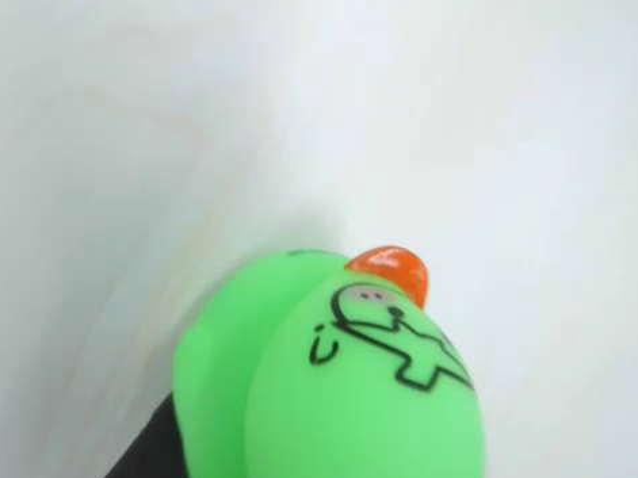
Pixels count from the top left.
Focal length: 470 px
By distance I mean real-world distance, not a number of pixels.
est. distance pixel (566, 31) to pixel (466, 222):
7.4 centimetres
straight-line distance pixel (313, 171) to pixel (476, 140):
5.3 centimetres
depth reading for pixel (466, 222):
15.1 centimetres
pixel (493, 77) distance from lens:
15.9 centimetres
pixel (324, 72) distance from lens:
14.0 centimetres
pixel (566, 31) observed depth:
16.9 centimetres
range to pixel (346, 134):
14.1 centimetres
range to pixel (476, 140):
15.5 centimetres
